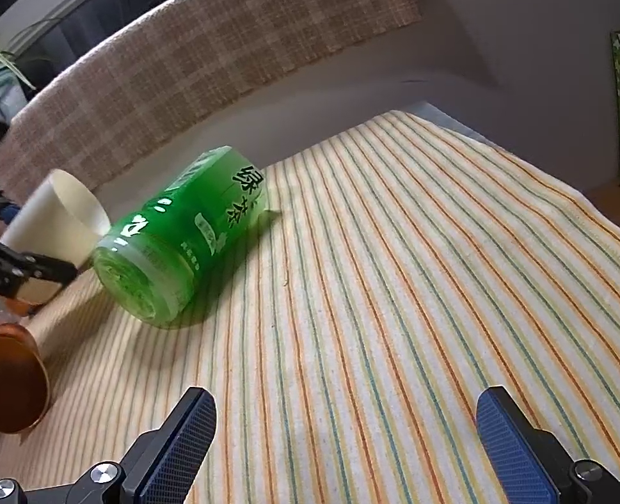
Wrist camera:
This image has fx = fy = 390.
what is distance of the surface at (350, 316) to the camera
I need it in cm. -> I'd estimate 16.9 centimetres.
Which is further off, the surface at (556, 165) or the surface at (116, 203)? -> Looks like the surface at (556, 165).
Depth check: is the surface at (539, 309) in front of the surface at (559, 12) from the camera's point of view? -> yes
